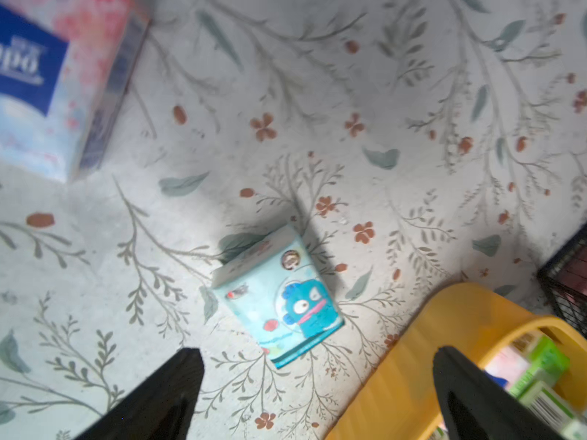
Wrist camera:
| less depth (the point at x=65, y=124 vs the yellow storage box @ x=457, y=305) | the point at x=65, y=124 |
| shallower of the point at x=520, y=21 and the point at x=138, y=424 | the point at x=138, y=424 |
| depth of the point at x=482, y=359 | 5 in |
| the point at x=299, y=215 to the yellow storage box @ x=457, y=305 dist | 5 in |
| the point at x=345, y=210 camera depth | 6 in |
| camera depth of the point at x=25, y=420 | 6 in |
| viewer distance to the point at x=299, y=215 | 6 in |
